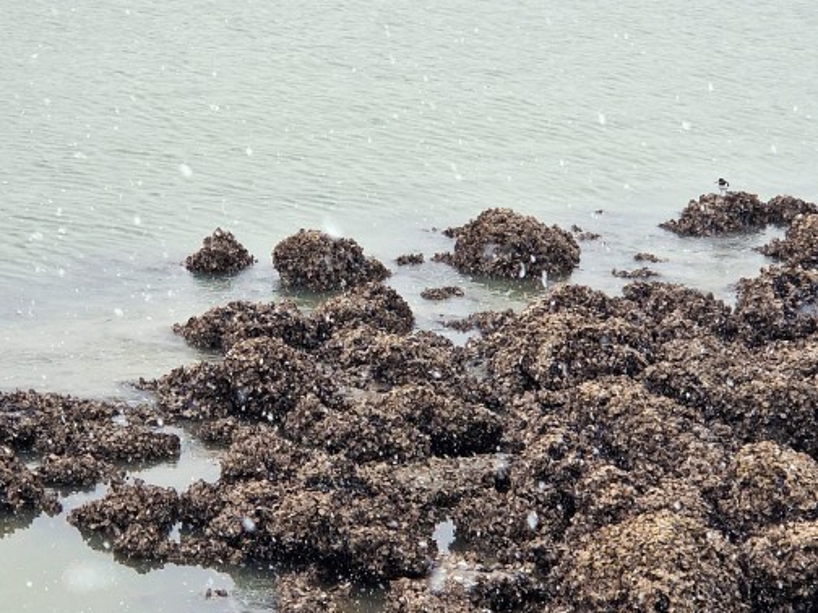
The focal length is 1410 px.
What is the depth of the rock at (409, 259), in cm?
1756.2
